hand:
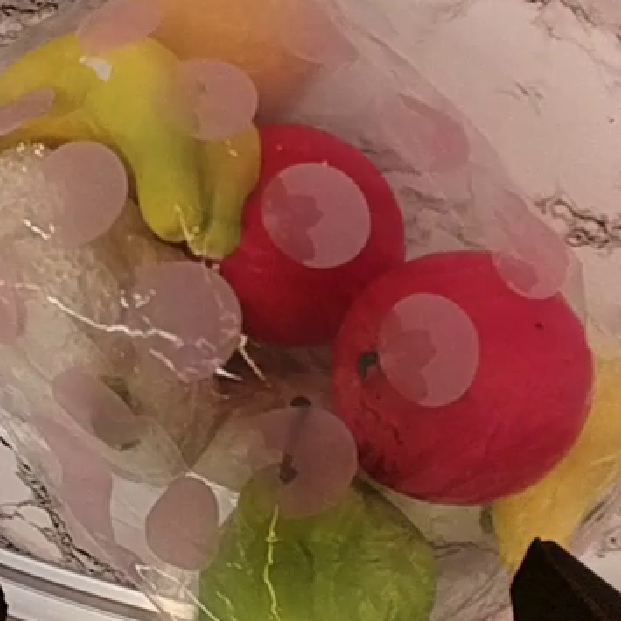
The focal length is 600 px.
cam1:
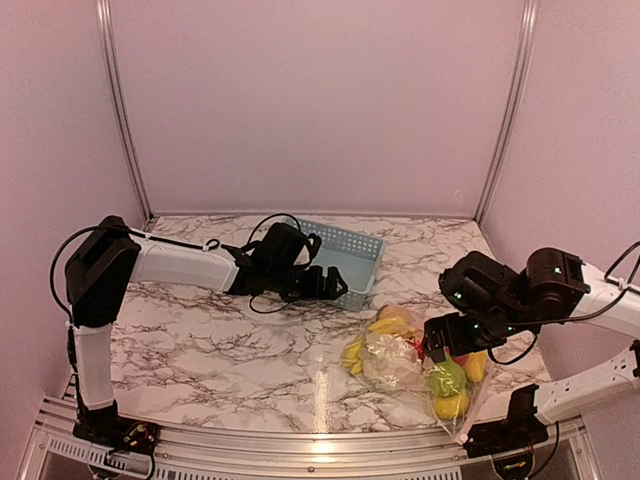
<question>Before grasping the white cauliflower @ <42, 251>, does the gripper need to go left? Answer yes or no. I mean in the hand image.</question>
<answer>Yes.</answer>
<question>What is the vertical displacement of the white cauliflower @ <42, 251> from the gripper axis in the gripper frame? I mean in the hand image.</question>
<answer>Up: 1.3 inches.</answer>
